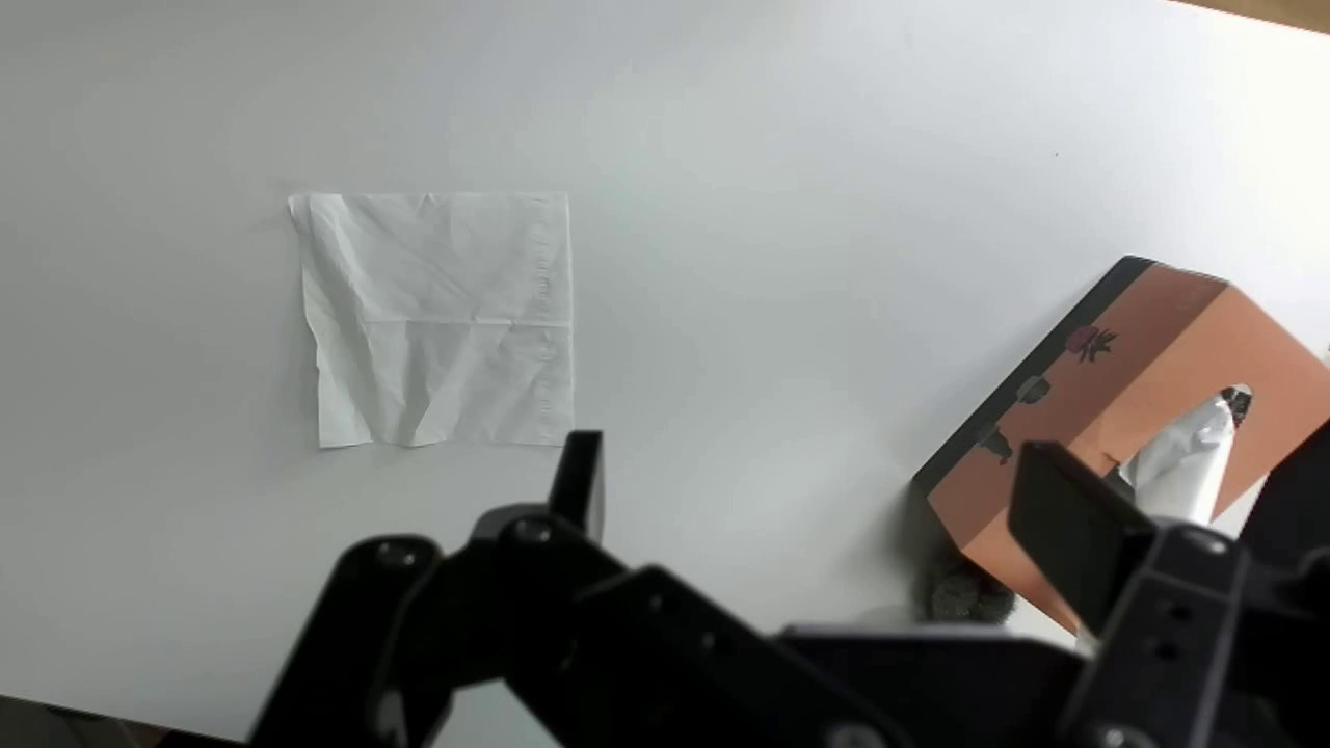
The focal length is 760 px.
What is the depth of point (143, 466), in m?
0.666
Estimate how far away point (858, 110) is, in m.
0.559
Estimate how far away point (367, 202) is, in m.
0.590
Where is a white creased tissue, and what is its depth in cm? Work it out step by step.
Position in the image: (446, 322)
Edges: (305, 320), (571, 316)
Apparent span = √((571 - 305)² + (320 - 316)²) = 266 px
True span ≈ 21.6 cm
Depth = focal length × true span / apparent span = 760 × 21.6 / 266 = 61.7 cm
